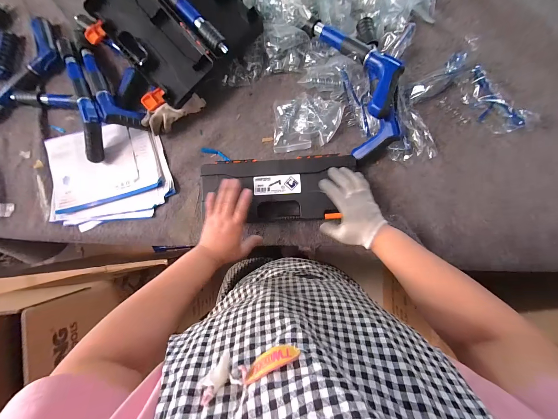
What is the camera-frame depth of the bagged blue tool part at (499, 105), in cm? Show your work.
Opposite edges: (471, 69), (533, 124)
Real size parallel to the image plane ≈ 18.4 cm
Size in pixels = √((533 - 471)² + (124 - 69)²) = 83 px
Focal length ≈ 240 px
Distance from the camera = focal length · real size / size in pixels = 240 · 18.4 / 83 = 53.2 cm
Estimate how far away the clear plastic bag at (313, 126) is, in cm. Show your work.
Opposite edges: (273, 110), (344, 110)
Real size parallel to the image plane ≈ 16.7 cm
Size in pixels = 344 - 273 = 71 px
Distance from the camera = focal length · real size / size in pixels = 240 · 16.7 / 71 = 56.5 cm
